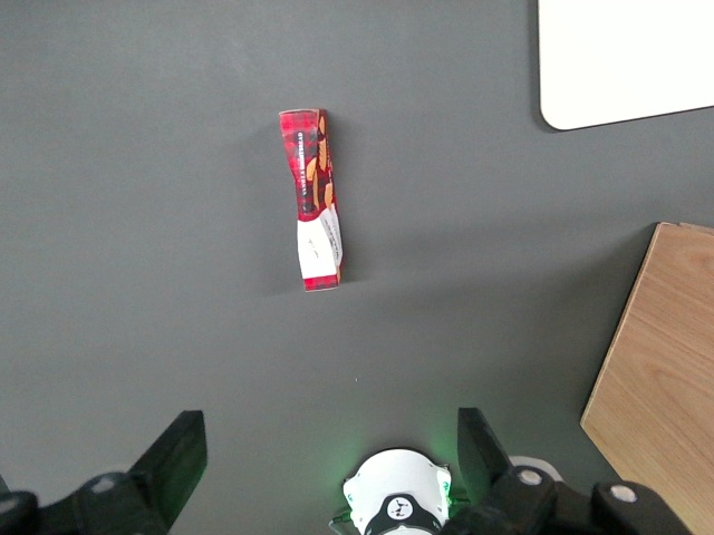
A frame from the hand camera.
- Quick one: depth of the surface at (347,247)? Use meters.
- 0.622 m
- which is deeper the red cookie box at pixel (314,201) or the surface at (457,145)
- The surface at (457,145)
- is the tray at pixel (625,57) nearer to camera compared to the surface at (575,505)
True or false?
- False
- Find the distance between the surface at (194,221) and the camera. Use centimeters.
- 60.4 cm
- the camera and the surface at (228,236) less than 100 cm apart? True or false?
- True
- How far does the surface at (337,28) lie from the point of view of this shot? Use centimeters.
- 53.1 cm
